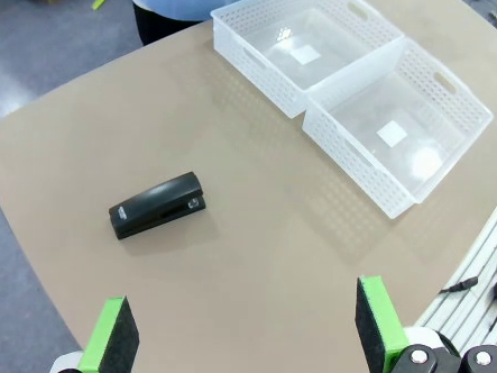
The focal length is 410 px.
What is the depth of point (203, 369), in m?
0.42
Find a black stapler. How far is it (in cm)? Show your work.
Pixel: (175, 198)
Endpoints: (111, 222), (201, 188)
Size in the image = √((201 - 111)² + (222 - 188)²) = 96 px
Actual size ≈ 11.5 cm
Depth = focal length × actual size / size in the image = 410 × 11.5 / 96 = 49.1 cm
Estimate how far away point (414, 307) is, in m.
0.48
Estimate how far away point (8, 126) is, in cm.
56.2
